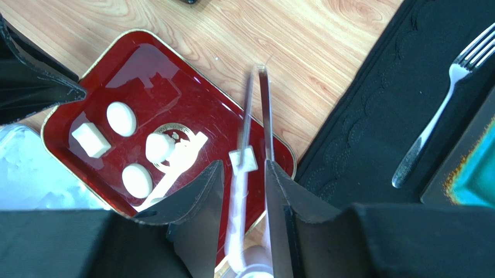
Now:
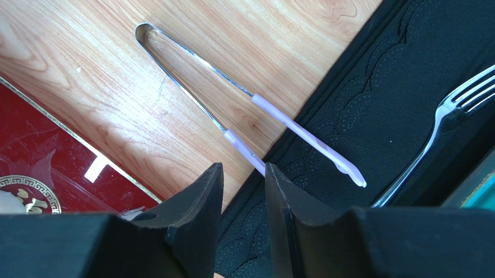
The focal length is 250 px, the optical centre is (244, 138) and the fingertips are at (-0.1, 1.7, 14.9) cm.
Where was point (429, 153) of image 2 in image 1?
[451, 100]
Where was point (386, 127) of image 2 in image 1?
[415, 83]
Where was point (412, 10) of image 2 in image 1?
[417, 11]
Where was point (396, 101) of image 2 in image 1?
[419, 65]
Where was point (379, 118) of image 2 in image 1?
[409, 77]
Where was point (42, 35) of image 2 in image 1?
[199, 41]
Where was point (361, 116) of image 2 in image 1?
[396, 76]
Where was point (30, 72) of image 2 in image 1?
[189, 61]
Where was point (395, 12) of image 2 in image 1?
[406, 13]
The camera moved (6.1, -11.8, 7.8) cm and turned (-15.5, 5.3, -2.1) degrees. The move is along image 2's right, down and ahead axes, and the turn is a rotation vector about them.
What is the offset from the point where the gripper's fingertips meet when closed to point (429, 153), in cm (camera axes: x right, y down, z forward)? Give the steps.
Match in image 1: (451, 100)
Lens distortion: small
With the camera's turn undone = (451, 100) rotated by (15.5, -5.3, 2.1) degrees = (430, 39)
Shift in y = 39 - 153 = -114 px
Pixels from centre = 39 - 138 = -99 px
Depth = (focal length * move down - pixels from centre * move ahead) / shift = (250 * (-11.8) - (-99) * 7.8) / (-114) = (-2950 - (-772.2)) / (-114) = -2177.8 / (-114) = 19.1 cm
Right of the camera ~ 14.3 cm
Down from the camera ~ 1.2 cm
From the fingertips = (right, down, depth) - fingertips = (14.3, 1.2, 19.1) - (-0.1, 1.7, 14.9) = (14.4, -0.5, 4.2) cm
Is that point where the fingertips would close? no
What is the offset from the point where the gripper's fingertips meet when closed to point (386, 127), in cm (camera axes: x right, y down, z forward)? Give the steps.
Match in image 1: (415, 83)
Lens distortion: small
With the camera's turn undone = (415, 83) rotated by (15.5, -5.3, 2.1) degrees = (400, 18)
Shift in y = 18 - 127 = -109 px
Pixels from centre = 18 - 138 = -120 px
Depth = (focal length * move down - pixels from centre * move ahead) / shift = (250 * (-11.8) - (-120) * 7.8) / (-109) = (-2950 - (-936)) / (-109) = -2014 / (-109) = 18.5 cm
Right of the camera = (x - centre x) * depth / focal length = (386 - 244) * 18.5 / 250 = 10.5 cm
Down from the camera = (y - centre y) * depth / focal length = (127 - 138) * 18.5 / 250 = -0.8 cm
From the fingertips = (right, down, depth) - fingertips = (10.5, -0.8, 18.5) - (-0.1, 1.7, 14.9) = (10.6, -2.5, 3.6) cm
Is that point where the fingertips would close? no
